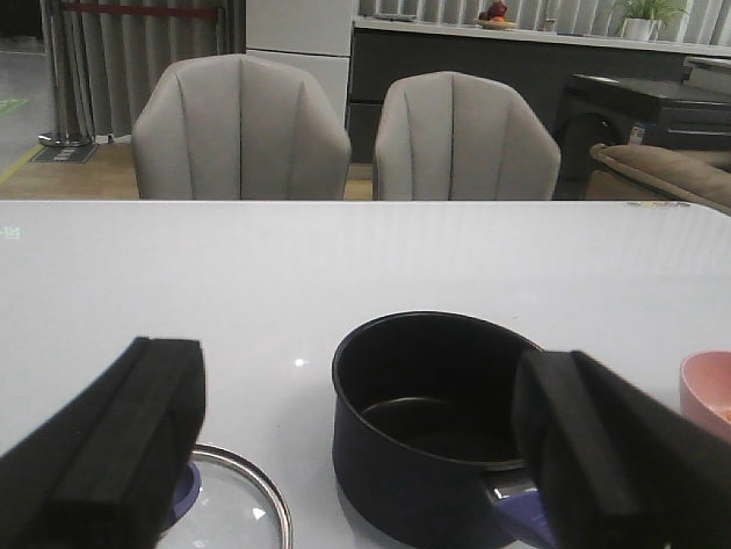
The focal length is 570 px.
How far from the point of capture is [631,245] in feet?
2.911

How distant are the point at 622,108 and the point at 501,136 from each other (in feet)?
2.934

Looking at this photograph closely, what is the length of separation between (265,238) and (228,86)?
2.171 ft

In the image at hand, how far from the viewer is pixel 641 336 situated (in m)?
0.646

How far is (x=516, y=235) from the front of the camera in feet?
2.906

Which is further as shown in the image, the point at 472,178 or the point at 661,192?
the point at 661,192

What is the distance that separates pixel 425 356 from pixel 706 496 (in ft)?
1.360

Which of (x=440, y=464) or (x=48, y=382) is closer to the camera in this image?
(x=440, y=464)

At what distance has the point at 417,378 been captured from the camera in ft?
1.620

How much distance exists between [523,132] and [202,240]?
92.8 cm

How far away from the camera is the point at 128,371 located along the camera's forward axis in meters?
0.093

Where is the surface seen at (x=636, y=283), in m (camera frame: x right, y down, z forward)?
(0.361, 0.012, 0.766)

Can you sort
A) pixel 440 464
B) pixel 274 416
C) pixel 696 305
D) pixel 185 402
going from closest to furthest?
pixel 185 402, pixel 440 464, pixel 274 416, pixel 696 305

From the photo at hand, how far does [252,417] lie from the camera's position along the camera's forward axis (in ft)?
1.543

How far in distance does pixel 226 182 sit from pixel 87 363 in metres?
0.885

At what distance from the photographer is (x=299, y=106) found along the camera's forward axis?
4.320 feet

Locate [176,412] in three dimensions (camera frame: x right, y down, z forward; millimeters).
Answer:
(-30, 22, 91)

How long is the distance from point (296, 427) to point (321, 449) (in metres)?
0.030

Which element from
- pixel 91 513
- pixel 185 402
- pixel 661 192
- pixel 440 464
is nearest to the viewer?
pixel 91 513

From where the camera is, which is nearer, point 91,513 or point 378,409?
point 91,513

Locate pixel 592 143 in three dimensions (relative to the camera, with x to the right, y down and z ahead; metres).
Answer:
(0.859, -0.497, 2.150)

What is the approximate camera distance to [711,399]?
49.9cm

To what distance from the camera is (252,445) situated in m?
0.444
